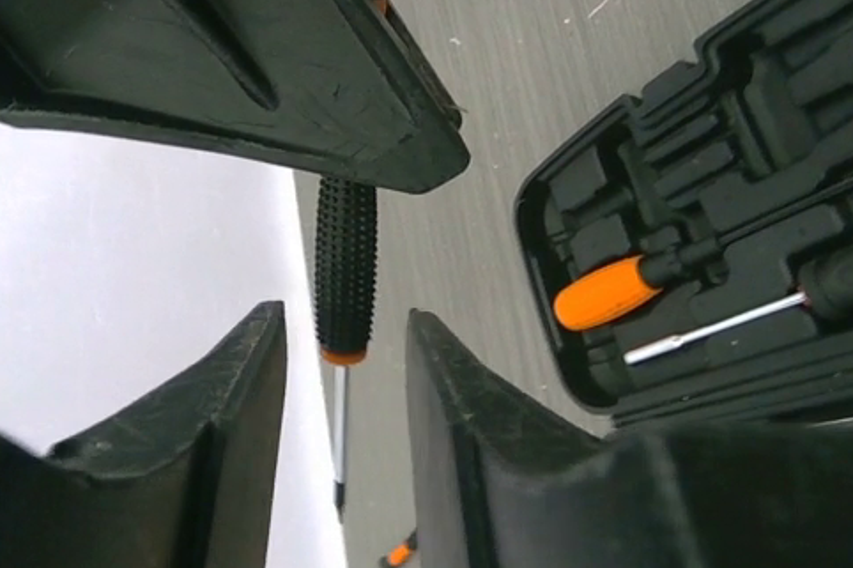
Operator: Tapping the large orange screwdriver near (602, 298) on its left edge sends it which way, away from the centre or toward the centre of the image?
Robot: Away from the centre.
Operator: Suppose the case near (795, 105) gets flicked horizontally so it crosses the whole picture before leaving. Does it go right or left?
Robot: Left.
